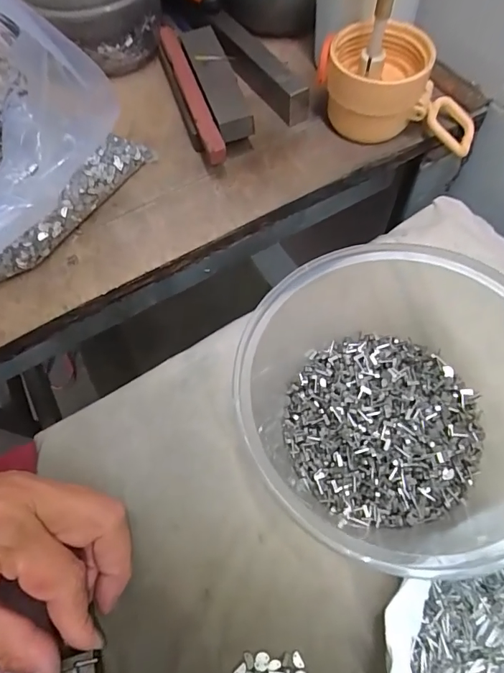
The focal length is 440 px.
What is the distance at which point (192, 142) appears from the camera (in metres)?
0.31

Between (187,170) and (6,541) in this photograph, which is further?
(187,170)

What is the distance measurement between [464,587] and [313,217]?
254mm

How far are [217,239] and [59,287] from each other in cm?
10.2

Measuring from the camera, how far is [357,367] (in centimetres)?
24.1

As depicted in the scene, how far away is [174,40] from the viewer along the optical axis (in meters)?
0.34

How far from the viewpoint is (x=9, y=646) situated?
18.5 centimetres

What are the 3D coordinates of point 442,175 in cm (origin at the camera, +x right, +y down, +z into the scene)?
(14.9, -12.6, 34.5)

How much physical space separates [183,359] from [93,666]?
158 millimetres

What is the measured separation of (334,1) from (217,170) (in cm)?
14.3

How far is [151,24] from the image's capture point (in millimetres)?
340

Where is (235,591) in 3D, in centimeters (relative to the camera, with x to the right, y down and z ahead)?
(-0.8, 12.3, 21.3)

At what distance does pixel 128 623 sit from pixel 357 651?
10.8 cm

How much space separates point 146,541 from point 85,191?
214 millimetres

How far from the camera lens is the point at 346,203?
34.6 centimetres

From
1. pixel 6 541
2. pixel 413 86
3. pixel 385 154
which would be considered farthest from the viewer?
pixel 385 154

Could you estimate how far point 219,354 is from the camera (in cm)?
27.7

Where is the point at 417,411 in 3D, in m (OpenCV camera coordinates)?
(0.084, 0.038, 0.225)

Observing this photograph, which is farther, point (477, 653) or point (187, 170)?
point (187, 170)

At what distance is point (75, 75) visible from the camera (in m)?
0.21

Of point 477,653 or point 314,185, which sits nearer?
point 477,653

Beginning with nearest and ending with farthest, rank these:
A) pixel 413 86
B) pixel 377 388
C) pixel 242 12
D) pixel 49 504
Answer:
pixel 49 504 → pixel 377 388 → pixel 413 86 → pixel 242 12

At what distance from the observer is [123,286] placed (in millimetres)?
273
